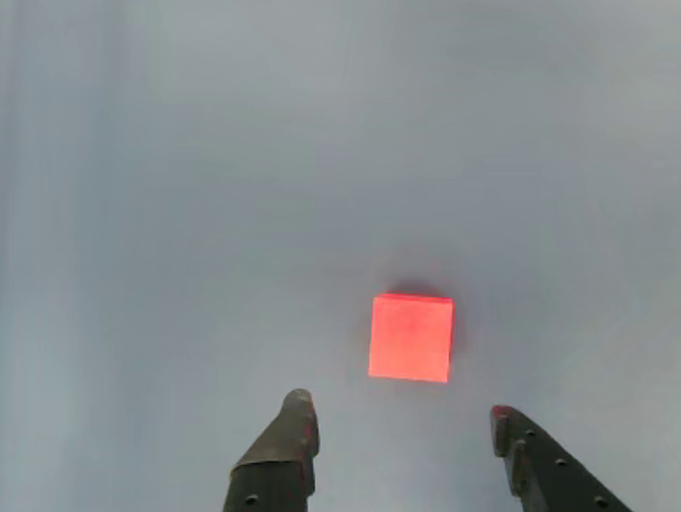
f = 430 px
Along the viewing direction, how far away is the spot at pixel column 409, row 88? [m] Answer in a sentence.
The distance between the lens and the spot at pixel column 409, row 88 is 0.187 metres.
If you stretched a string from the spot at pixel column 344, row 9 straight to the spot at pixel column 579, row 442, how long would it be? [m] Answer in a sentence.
Going straight from the spot at pixel column 344, row 9 to the spot at pixel column 579, row 442 covers 0.212 metres.
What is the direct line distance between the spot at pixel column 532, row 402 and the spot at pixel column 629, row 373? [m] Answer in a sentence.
As the crow flies, the spot at pixel column 532, row 402 to the spot at pixel column 629, row 373 is 0.044 metres.
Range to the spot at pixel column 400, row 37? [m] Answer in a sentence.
The spot at pixel column 400, row 37 sits 0.188 metres from the camera.
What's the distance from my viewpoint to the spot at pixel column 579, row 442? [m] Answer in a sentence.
Relative to the camera, the spot at pixel column 579, row 442 sits at a depth of 0.169 metres.
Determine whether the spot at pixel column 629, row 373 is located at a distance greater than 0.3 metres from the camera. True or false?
False.
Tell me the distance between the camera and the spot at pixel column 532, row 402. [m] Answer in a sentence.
The distance between the lens and the spot at pixel column 532, row 402 is 0.173 metres.
